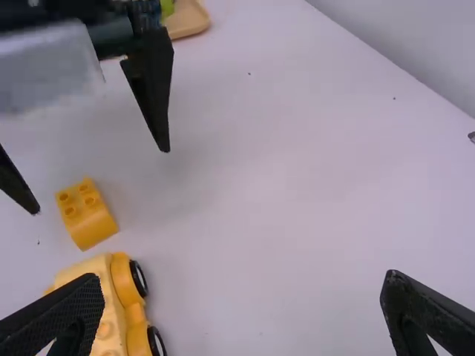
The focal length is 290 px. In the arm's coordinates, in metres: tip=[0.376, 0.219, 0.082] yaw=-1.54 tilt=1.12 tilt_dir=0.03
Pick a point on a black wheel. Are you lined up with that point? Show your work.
Black wheel: pixel (137, 274)
Where the gripper would land if it went straight down: (242, 347)
Offset right in the picture ≈ -0.071 m
Offset up in the picture ≈ 0.040 m
Picture right, in the arm's axes = (cos(yaw), sin(yaw)) = (cos(-1.54), sin(-1.54)) = (0.031, -1.000)
Picture up, in the arm's axes = (-sin(yaw), cos(yaw)) = (1.000, 0.031)
Move = offset right × picture right + offset up × picture up = -0.071 × (0.031, -1.000) + 0.040 × (1.000, 0.031) = (0.038, 0.072) m
Target = tip + move = (0.376, 0.219) + (0.038, 0.072) = (0.414, 0.291) m
Distance to move = √(0.038² + 0.072²) = 0.081 m
Lined up (within 0.02 m)? 0.081 ≥ 0.02, so no
